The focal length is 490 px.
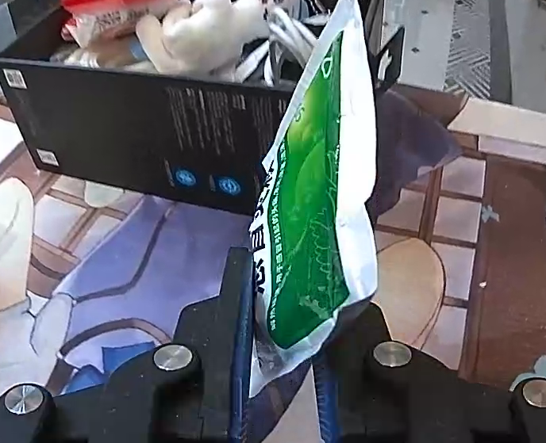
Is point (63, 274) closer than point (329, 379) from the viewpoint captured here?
No

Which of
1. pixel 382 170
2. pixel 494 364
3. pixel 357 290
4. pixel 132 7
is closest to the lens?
pixel 357 290

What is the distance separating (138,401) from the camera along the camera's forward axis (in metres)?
0.073

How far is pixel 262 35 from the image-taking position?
0.234 meters

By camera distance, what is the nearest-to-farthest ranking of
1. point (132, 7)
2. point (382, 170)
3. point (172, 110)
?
point (172, 110)
point (132, 7)
point (382, 170)

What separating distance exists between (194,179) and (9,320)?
0.108 meters

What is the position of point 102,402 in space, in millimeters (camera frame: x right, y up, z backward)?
(-27, -30, -72)

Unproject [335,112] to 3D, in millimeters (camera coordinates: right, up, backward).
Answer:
(12, 21, -93)

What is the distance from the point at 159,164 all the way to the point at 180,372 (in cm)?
15.2

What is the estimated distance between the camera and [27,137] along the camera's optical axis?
0.772 ft

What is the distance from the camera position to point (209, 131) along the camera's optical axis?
0.632 ft

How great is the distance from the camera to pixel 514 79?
305mm

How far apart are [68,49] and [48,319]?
0.490ft

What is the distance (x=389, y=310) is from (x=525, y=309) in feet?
0.194

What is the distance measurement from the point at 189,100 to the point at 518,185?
168mm

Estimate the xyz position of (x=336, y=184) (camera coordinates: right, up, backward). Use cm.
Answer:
(1.1, 0.6, -8.5)

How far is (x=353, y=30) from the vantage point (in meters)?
0.095

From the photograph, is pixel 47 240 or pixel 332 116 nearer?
pixel 332 116

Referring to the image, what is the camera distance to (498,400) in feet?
0.243

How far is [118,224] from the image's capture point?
8.94 inches

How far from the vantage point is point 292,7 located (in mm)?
236

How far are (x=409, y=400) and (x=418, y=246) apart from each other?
0.472 feet

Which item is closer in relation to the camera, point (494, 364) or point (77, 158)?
point (494, 364)
